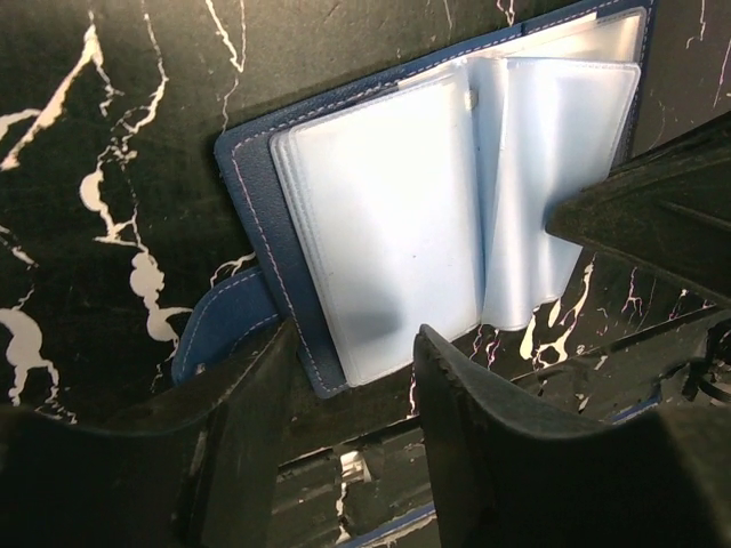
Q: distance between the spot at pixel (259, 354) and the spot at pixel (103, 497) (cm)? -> 6.5 cm.
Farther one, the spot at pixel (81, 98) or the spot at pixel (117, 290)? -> The spot at pixel (117, 290).
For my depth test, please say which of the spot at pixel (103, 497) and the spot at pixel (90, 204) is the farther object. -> The spot at pixel (90, 204).
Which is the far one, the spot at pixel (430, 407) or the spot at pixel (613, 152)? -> The spot at pixel (613, 152).
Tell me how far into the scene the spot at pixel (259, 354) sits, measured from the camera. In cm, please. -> 11.2 cm.
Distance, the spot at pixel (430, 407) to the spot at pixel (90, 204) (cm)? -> 10.0 cm.
